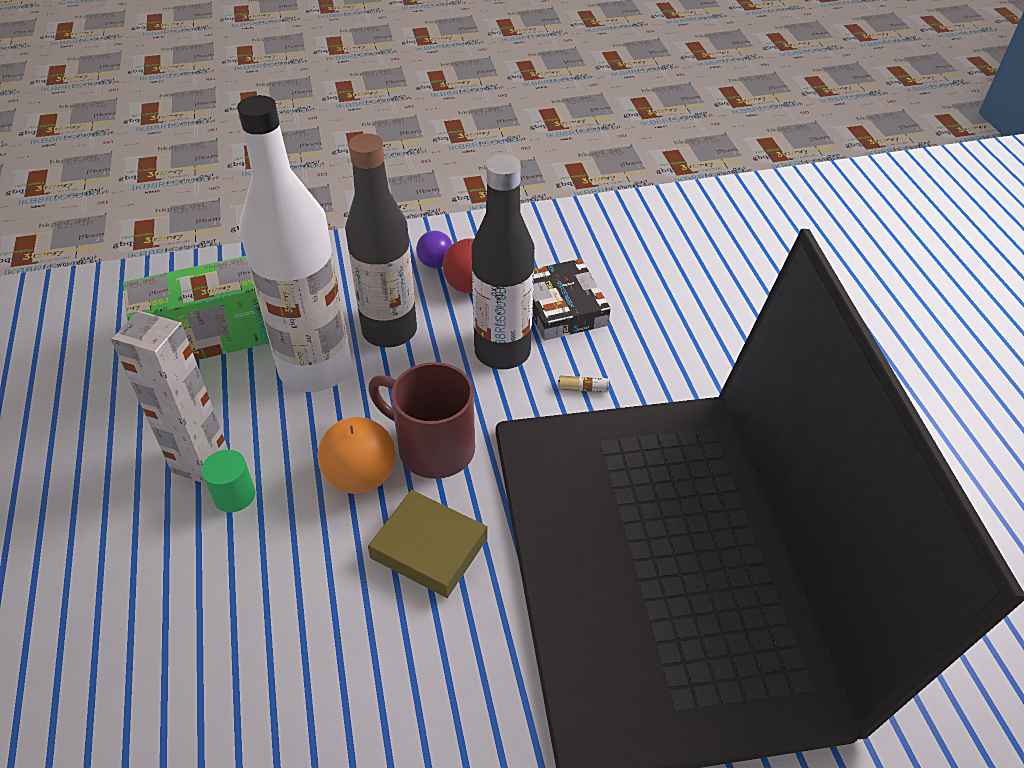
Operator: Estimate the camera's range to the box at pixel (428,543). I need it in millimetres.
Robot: About 769 mm.
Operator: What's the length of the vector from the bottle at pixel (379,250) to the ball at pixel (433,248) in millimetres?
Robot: About 158 mm.
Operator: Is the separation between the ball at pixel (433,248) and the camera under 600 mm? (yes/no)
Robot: No.
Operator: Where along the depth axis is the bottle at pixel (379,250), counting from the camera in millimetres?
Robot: About 855 mm.
